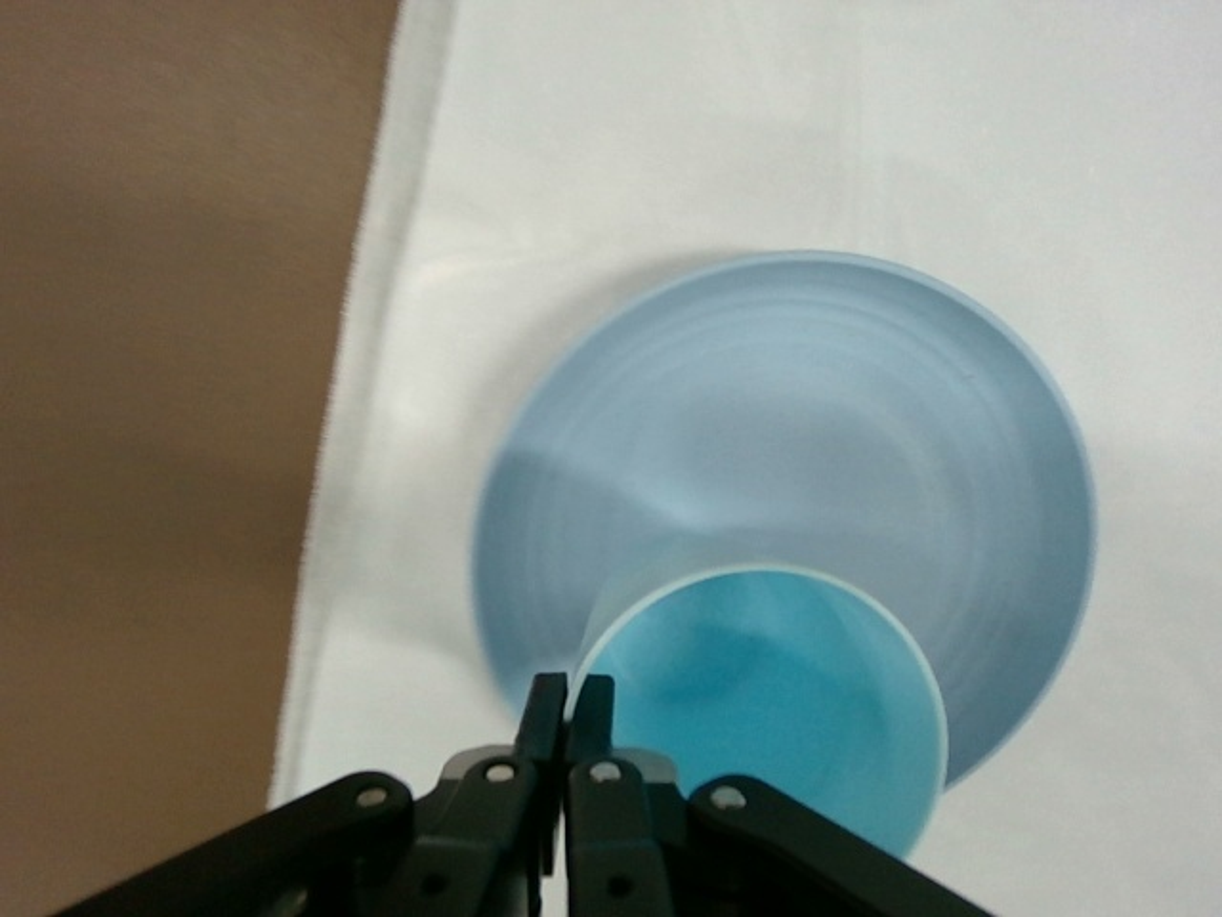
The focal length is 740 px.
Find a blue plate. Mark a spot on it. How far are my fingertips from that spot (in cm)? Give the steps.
Where the fingertips would meet: at (570, 746), depth: about 16.4 cm
Blue plate: at (829, 411), depth: about 23.7 cm
Forward = object depth - fingertip depth = 23.7 - 16.4 = 7.3 cm
Right of the fingertips: about 7.9 cm
Down from the fingertips: about -8.0 cm
Straight-line distance = sqrt(forward^2 + right^2 + down^2) = sqrt(7.3^2 + 7.9^2 + (-8.0)^2) = 13.4 cm
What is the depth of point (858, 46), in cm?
21.6
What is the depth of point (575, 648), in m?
0.247
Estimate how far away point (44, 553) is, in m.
0.245
